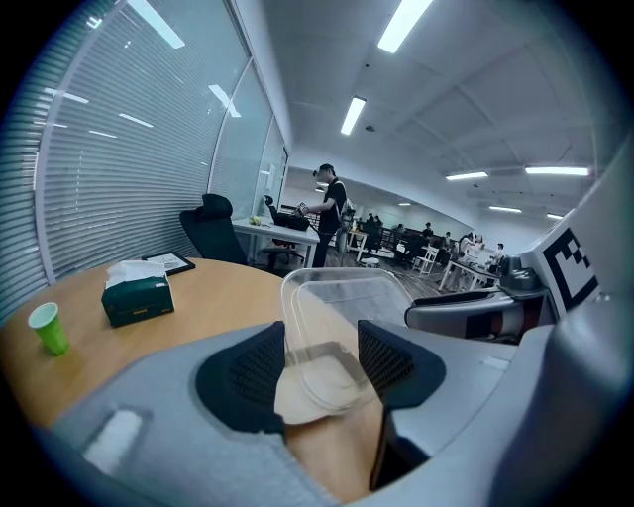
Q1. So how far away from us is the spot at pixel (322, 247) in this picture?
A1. It's roughly 1.916m from the lens.

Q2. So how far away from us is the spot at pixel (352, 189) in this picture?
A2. It's roughly 4.528m from the lens.

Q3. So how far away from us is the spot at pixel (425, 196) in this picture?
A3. It's roughly 4.182m from the lens.

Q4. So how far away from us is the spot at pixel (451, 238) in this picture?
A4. It's roughly 5.006m from the lens.

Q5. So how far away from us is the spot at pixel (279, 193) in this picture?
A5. It's roughly 3.907m from the lens.

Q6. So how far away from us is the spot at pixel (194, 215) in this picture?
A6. It's roughly 0.775m from the lens.

